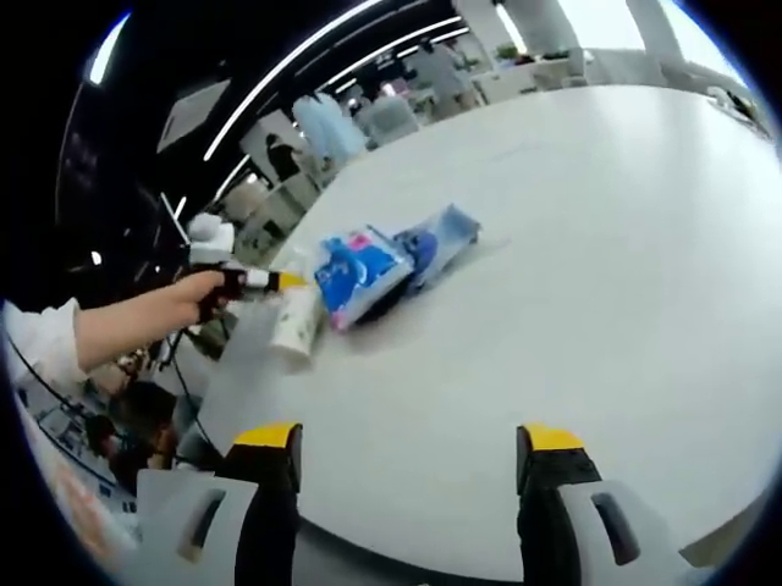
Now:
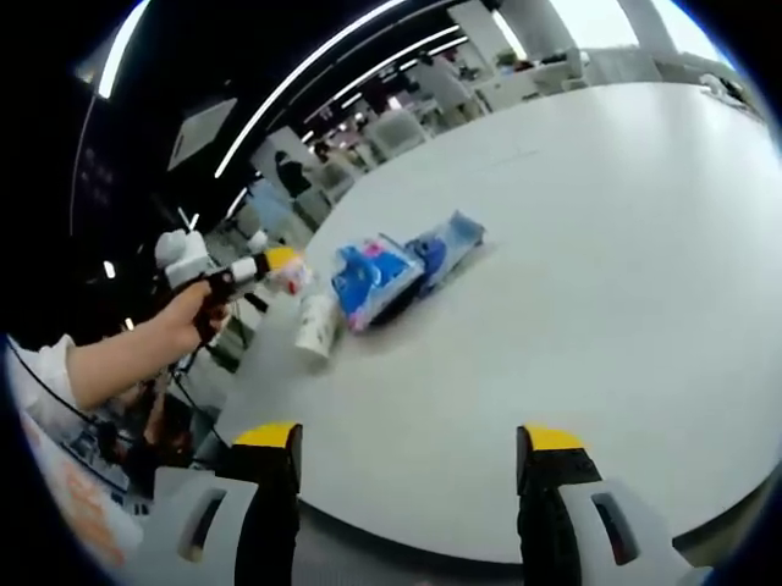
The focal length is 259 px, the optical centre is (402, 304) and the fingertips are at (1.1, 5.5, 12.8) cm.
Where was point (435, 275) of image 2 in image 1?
[425, 273]
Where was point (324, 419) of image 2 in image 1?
[310, 420]
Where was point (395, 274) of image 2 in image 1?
[382, 271]
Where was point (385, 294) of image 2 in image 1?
[371, 293]
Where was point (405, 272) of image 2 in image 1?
[392, 270]
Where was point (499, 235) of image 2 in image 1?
[495, 232]
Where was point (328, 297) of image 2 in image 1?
[310, 291]
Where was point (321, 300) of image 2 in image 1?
[303, 296]
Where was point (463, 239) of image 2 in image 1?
[457, 236]
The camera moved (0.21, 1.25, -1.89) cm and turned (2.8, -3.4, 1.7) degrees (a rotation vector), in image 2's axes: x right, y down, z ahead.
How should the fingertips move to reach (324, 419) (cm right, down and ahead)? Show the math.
Same point in image 1: (310, 420)
Lens distortion: too large to triangulate
Depth by eye ≈ 27.1 cm
Right of the camera ≈ -9.2 cm
Down from the camera ≈ 13.4 cm
Offset = (right, down, depth) - fingertips = (-9.2, 13.4, 27.1) - (1.1, 5.5, 12.8) = (-10.3, 7.9, 14.3) cm
If I closed now, would that point be between the fingertips? no
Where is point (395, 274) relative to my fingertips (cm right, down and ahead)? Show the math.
Same point in image 1: (382, 271)
Lens distortion: small
Without the rotation = (382, 271) rotated by (-2.8, 3.4, -1.7) degrees = (397, 284)
Disparity in y = 284 - 274 = 10 px
Pixels from centre = 284 - 304 = -20 px
Depth = (focal length × move down - pixels from centre × move ahead) / disparity = (259 × 1.25 - (-20) × (-1.89)) / 10 = (323.75 - 37.8) / 10 = 285.95 / 10 = 28.6 cm
Right of the camera = (x - centre x) × depth / focal length = (395 - 402) × 28.6 / 259 = -0.8 cm
Down from the camera = (y - centre y) × depth / focal length = (274 - 304) × 28.6 / 259 = -3.3 cm
Offset = (right, down, depth) - fingertips = (-0.8, -3.3, 28.6) - (1.1, 5.5, 12.8) = (-1.9, -8.8, 15.8) cm
If I closed now, would that point be between the fingertips? no
